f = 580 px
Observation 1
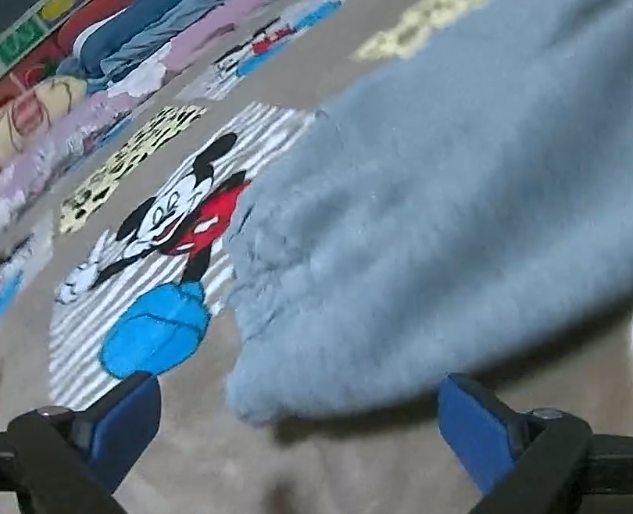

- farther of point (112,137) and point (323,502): Point (112,137)
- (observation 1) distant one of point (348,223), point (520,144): Point (348,223)
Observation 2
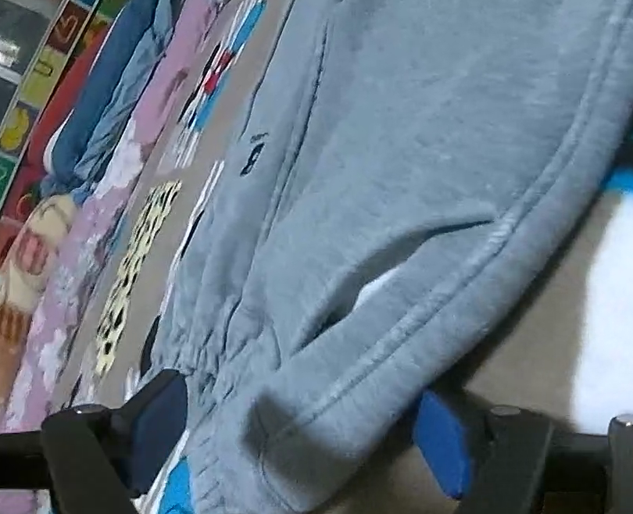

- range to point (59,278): 119.8 cm
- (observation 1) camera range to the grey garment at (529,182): 17.6 cm
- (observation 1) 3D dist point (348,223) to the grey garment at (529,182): 8.5 cm
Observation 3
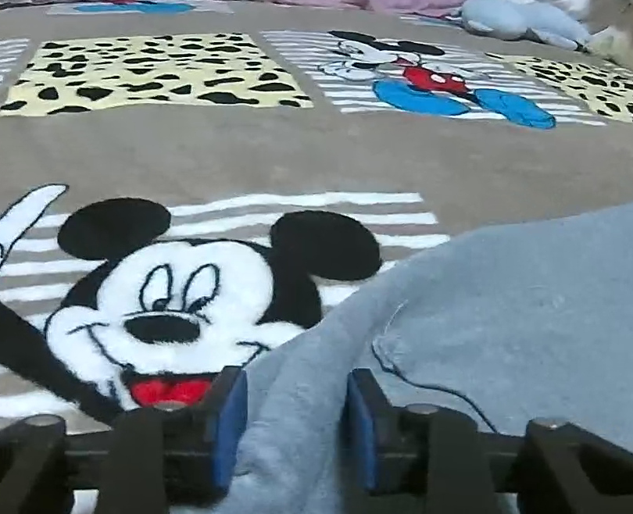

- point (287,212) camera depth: 30.8 cm
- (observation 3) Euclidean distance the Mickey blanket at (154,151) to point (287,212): 11.6 cm
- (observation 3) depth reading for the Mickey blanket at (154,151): 36.6 cm
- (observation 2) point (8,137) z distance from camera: 149.0 cm
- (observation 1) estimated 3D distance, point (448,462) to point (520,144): 10.0 cm
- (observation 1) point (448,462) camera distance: 15.6 cm
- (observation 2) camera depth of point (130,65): 120.6 cm
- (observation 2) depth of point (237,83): 57.5 cm
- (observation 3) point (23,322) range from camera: 21.4 cm
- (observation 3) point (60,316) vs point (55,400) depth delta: 3.7 cm
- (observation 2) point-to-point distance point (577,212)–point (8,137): 169.9 cm
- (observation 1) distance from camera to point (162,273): 39.7 cm
